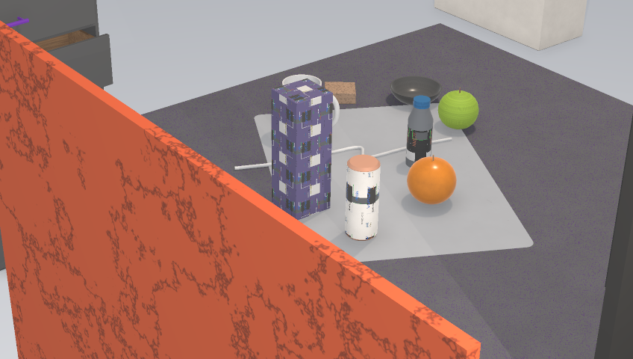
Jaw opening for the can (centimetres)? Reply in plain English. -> I'd say 5 cm.
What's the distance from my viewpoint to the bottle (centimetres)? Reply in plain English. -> The bottle sits about 206 cm away.
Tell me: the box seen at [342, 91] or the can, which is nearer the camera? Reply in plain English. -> The can, by the look of it.
